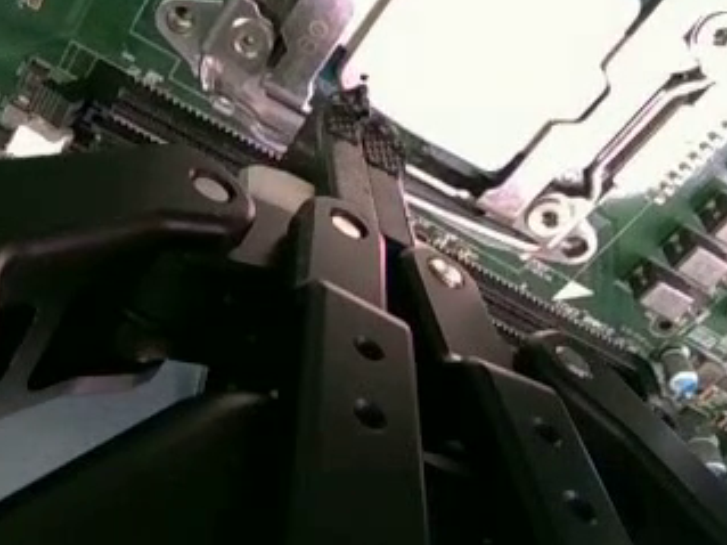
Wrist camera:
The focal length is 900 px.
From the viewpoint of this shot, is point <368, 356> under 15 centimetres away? Yes
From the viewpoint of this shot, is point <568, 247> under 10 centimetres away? No
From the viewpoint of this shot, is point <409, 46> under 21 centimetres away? Yes
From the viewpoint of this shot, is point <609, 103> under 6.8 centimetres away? No
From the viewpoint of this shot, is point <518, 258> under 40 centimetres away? Yes
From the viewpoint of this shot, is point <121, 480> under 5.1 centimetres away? No
